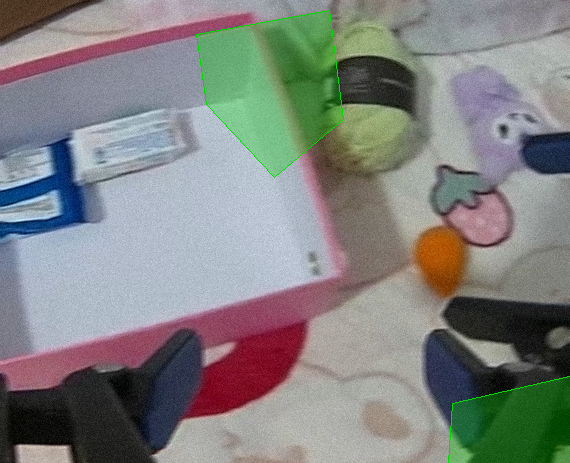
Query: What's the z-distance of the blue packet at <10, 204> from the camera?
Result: 411 mm.
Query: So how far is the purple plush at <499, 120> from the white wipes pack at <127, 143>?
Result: 312 mm.
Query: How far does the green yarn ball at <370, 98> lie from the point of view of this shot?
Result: 417 mm.
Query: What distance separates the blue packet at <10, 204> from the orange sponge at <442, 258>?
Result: 338 mm.
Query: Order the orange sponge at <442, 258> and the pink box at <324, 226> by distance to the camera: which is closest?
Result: The pink box.
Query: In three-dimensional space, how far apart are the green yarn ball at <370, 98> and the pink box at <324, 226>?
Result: 134 mm.
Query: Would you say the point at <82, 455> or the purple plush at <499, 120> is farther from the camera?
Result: The purple plush at <499, 120>.
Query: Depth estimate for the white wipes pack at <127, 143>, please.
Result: 432 mm.
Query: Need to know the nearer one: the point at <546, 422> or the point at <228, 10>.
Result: The point at <546, 422>.
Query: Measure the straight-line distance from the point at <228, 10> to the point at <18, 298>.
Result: 275 mm.
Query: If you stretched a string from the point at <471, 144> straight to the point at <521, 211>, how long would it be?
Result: 75 mm.
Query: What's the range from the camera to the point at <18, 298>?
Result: 405 mm.
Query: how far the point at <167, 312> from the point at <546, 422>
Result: 359 mm.
